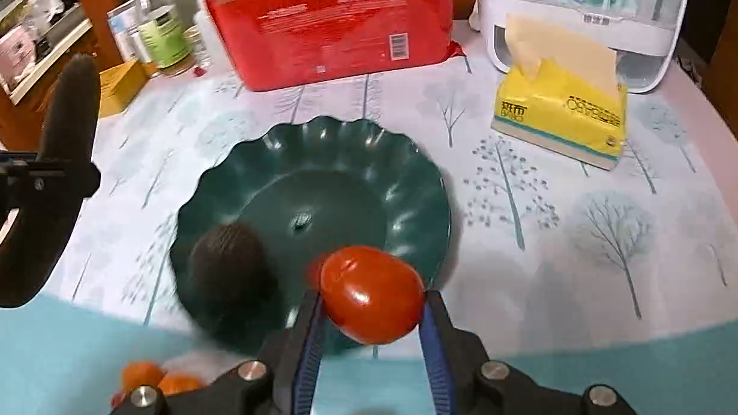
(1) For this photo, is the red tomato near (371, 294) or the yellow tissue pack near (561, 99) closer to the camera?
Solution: red tomato
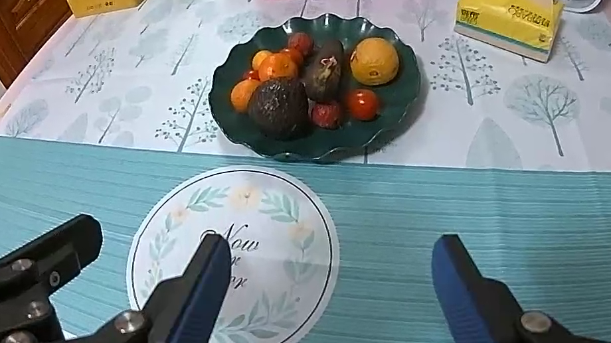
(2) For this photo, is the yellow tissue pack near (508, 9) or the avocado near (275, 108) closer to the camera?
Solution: avocado
